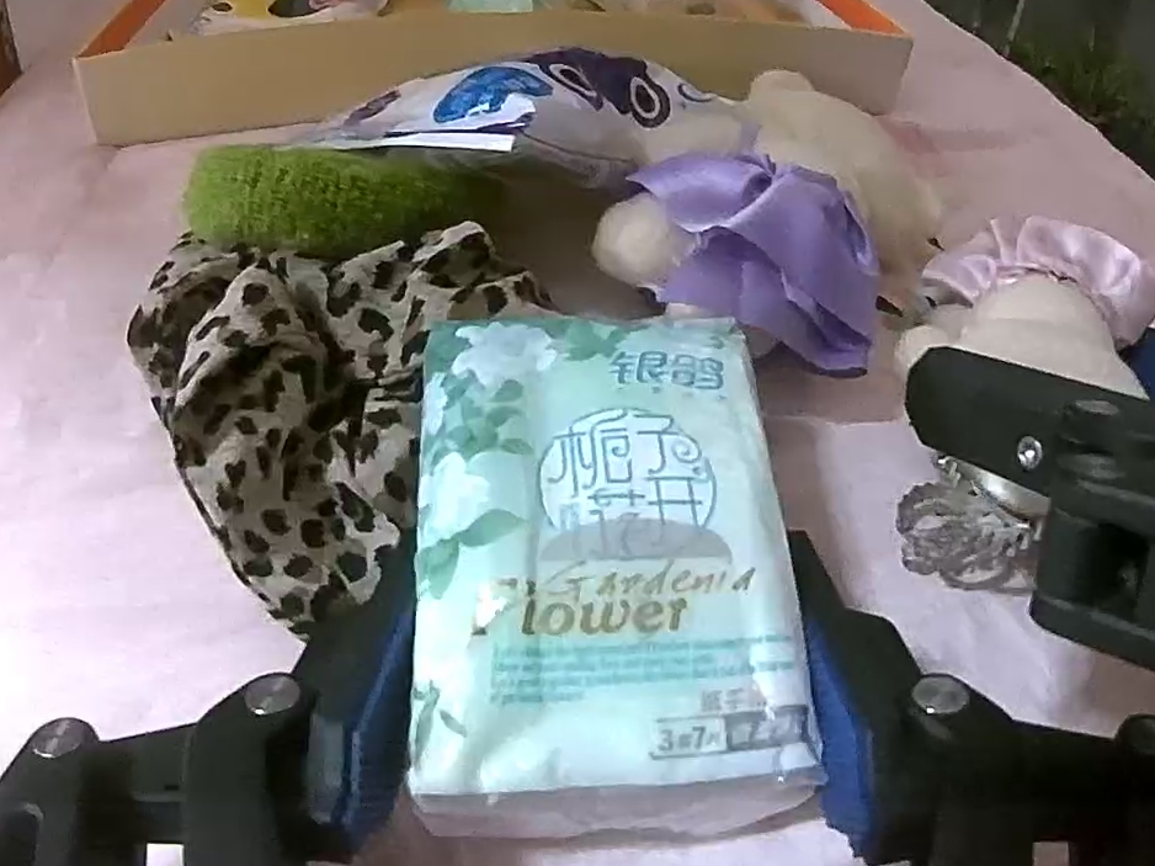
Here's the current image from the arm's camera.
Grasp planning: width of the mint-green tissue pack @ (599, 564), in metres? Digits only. 0.049
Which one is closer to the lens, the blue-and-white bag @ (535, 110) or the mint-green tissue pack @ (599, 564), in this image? mint-green tissue pack
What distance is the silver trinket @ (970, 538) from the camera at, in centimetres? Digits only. 12.6
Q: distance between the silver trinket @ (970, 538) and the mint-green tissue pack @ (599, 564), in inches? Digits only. 3.0
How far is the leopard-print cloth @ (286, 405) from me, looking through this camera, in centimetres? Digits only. 11.5
